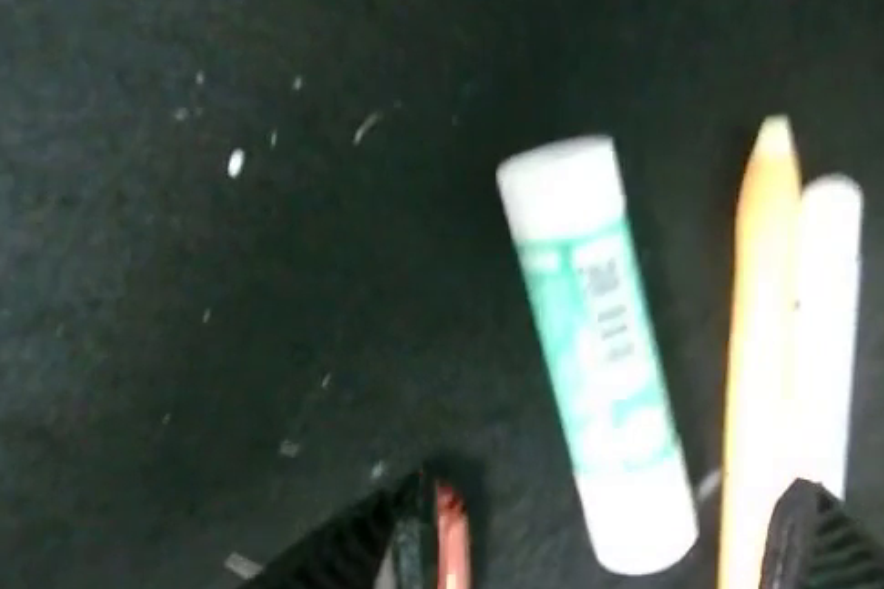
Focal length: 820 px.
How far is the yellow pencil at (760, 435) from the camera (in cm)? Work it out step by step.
Real size ≈ 1.2 cm
Edge pixels: (726, 434), (784, 437)
Apparent size = √((784 − 726)² + (437 − 434)²) = 58 px
Depth = focal length × real size / apparent size = 820 × 1.2 / 58 = 17.0 cm
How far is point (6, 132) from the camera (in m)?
0.147
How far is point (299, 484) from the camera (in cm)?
17.9
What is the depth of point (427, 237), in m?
0.166
